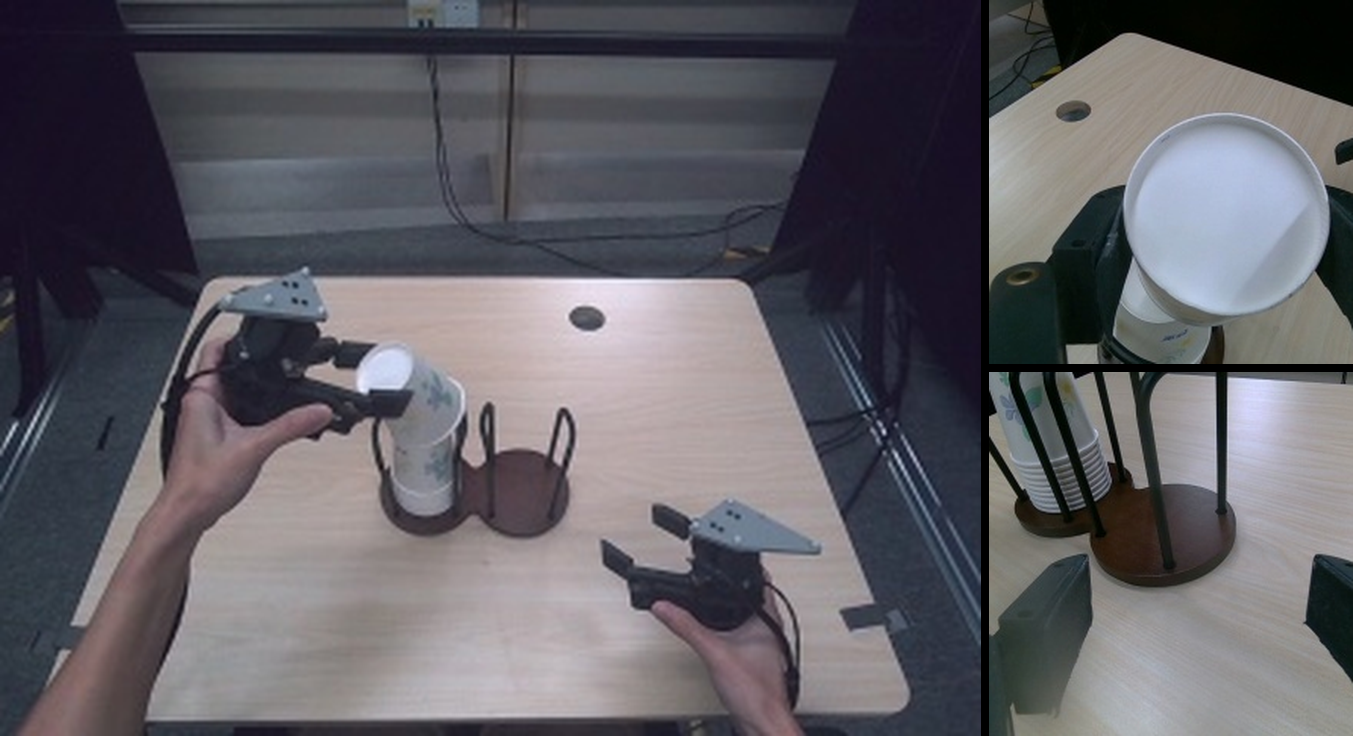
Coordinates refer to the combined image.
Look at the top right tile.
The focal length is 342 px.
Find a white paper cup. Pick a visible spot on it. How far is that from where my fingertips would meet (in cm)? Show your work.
Where the fingertips would meet: pixel (1217, 210), depth ≈ 11.4 cm
White paper cup: pixel (1225, 212), depth ≈ 8.6 cm
Forward = object depth − fingertip depth = 8.6 − 11.4 = -2.8 cm
Right of the fingertips ≈ 0.0 cm
Down from the fingertips ≈ -0.1 cm
Straight-line distance = √(forward² + right² + down²) = √((-2.8)² + 0.0² + (-0.1)²) = 2.8 cm
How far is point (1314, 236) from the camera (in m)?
0.09
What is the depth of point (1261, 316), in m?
0.32
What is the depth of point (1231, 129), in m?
0.09
